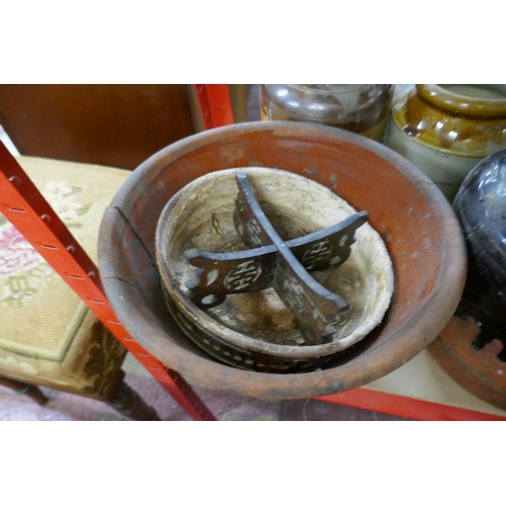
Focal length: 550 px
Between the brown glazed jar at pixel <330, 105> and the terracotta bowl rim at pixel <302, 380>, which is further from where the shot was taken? brown glazed jar
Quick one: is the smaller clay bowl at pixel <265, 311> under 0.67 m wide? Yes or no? yes
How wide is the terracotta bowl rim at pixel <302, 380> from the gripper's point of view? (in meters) 0.385
